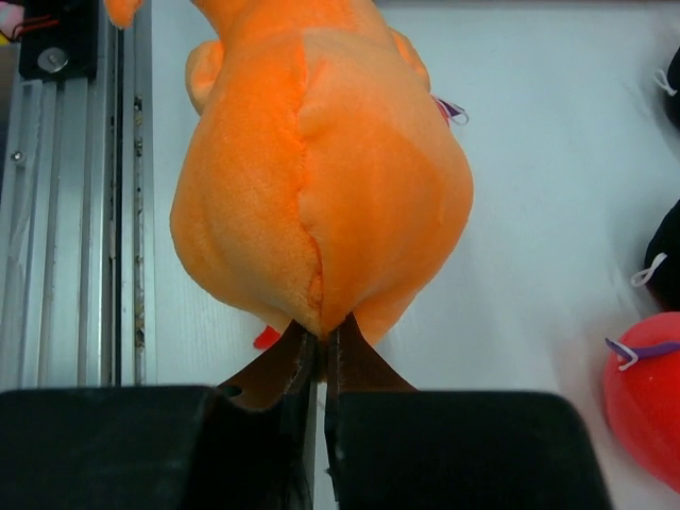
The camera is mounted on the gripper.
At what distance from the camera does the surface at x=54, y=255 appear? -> ~0.348 meters
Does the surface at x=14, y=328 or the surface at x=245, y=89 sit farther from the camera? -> the surface at x=14, y=328
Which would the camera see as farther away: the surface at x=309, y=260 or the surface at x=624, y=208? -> the surface at x=624, y=208
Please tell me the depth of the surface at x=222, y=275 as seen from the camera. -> ~0.128 meters
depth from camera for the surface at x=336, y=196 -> ~0.108 meters
